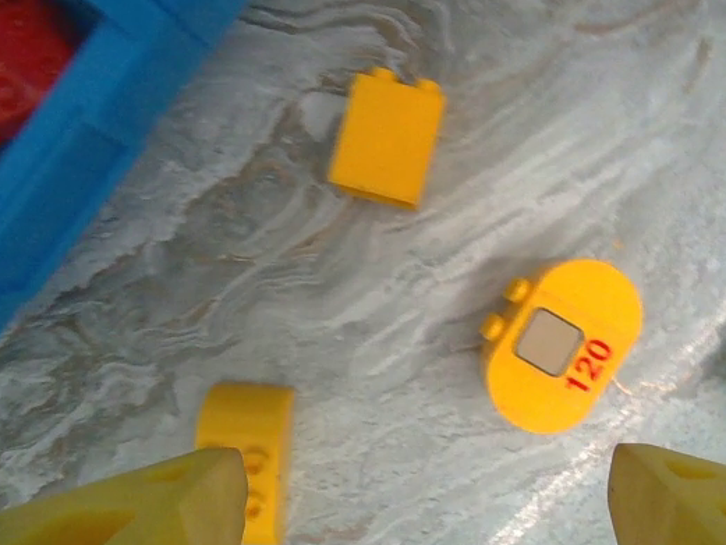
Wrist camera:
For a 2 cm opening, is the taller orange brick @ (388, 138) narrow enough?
No.

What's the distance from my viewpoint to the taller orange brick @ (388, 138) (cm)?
18.5 cm.

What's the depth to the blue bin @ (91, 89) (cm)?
16.2 cm.

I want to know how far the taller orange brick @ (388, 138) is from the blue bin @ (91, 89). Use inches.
3.6 in.

